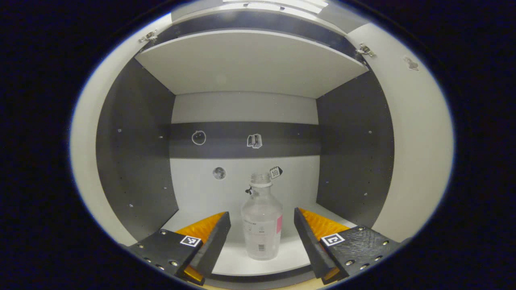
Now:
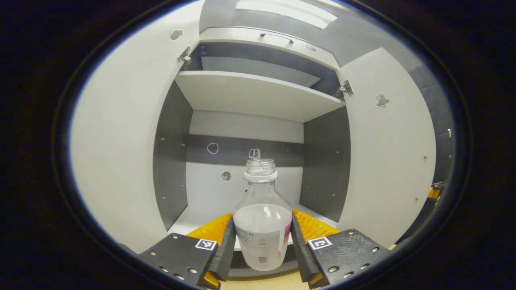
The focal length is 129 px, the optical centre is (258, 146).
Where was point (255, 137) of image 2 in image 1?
[254, 120]
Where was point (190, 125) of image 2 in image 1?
[172, 113]
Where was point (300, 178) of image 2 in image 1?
[316, 170]
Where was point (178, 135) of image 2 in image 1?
[153, 125]
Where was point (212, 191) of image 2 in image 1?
[204, 192]
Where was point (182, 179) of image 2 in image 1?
[165, 179]
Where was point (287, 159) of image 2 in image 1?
[298, 146]
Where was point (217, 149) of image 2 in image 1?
[205, 138]
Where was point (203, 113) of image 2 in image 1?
[186, 97]
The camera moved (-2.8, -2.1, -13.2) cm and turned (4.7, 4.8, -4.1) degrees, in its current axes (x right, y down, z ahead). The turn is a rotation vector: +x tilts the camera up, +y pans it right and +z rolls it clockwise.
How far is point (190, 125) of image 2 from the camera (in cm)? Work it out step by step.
Same point in image 1: (172, 113)
Lens distortion: too large to triangulate
Estimated depth ≈ 45.7 cm
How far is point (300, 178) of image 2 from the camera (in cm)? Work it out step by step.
Same point in image 1: (316, 170)
Lens distortion: too large to triangulate
Estimated depth ≈ 55.7 cm
